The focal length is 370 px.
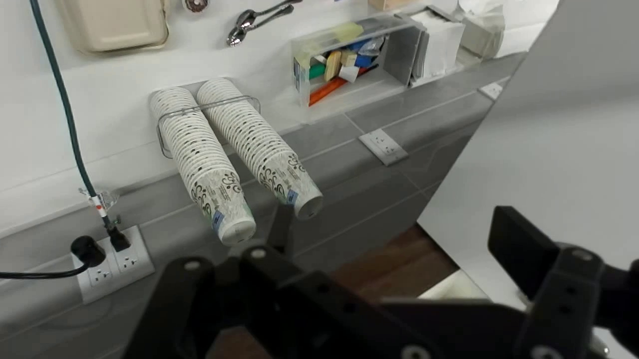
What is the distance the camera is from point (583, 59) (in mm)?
209

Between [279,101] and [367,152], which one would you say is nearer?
[367,152]

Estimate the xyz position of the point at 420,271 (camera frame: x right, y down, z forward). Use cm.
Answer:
(8.3, 7.7, 30.9)

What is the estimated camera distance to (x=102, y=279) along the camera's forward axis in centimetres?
63.0

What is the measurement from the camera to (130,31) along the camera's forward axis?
0.592 meters

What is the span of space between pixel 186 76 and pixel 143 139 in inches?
7.23

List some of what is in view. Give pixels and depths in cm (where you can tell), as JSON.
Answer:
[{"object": "clear bin", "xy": [365, 85]}, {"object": "open cabinet door", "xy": [558, 149], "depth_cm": 22.8}, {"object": "white counter", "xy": [260, 73], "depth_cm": 87.9}]

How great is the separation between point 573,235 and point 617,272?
0.134 m

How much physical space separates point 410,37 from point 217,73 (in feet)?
1.632

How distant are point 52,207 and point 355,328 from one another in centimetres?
84.8

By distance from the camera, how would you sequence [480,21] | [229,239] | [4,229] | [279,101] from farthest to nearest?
[480,21] → [279,101] → [4,229] → [229,239]

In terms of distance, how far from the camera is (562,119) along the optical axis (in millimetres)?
223

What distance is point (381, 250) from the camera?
0.321 metres

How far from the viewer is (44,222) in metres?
0.711

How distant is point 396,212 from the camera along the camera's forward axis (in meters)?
0.773

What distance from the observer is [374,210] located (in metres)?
0.774

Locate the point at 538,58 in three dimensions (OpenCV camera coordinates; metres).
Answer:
(0.135, -0.076, 0.228)

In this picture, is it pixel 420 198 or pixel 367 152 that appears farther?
pixel 367 152
